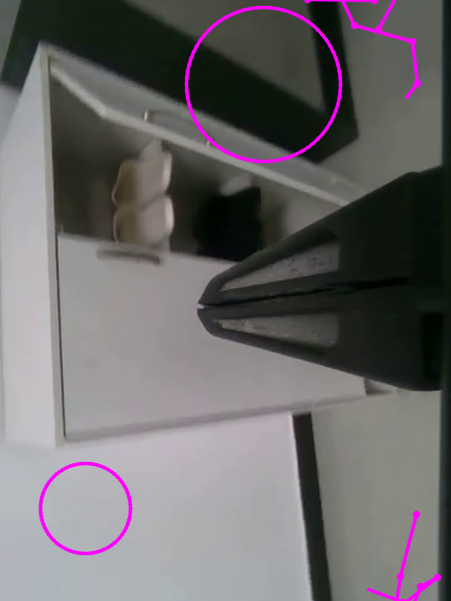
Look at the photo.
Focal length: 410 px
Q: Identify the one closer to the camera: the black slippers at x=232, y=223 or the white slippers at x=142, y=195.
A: the white slippers
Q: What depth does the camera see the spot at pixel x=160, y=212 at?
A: 64.2 cm
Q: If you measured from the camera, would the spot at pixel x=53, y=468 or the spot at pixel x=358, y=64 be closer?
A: the spot at pixel x=53, y=468
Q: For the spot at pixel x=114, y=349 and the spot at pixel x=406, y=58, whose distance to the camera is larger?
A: the spot at pixel x=406, y=58
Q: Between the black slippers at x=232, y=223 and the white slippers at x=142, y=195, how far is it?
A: 19.6 cm
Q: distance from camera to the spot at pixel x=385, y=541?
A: 85.1 cm
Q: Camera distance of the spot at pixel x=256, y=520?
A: 85.8 cm
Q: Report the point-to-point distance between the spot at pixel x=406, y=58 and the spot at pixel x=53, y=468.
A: 110.1 cm
